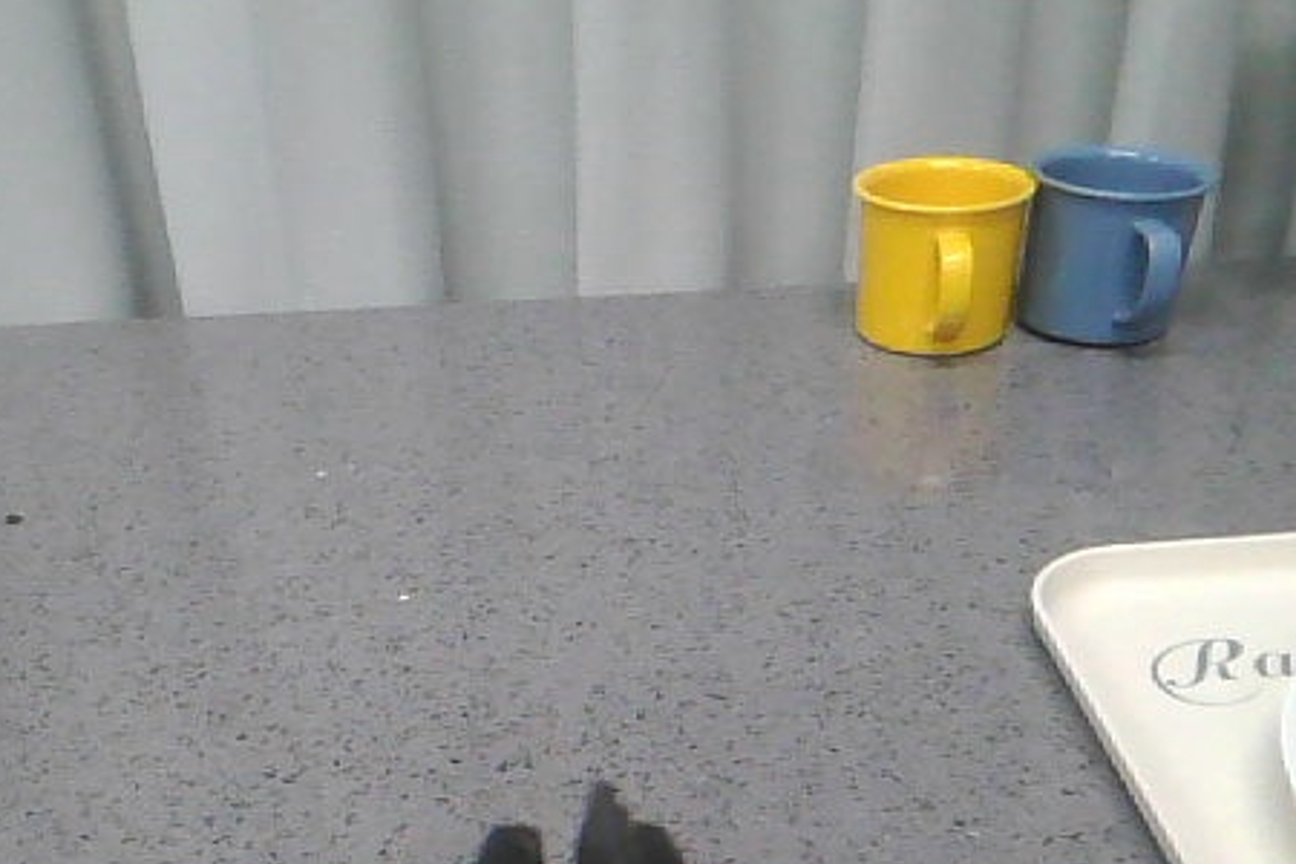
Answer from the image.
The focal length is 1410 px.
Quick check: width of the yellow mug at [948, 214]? 2.7 inches
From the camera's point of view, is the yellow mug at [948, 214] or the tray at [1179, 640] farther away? The yellow mug
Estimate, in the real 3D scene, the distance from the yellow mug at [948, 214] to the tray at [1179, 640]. 9.2 inches
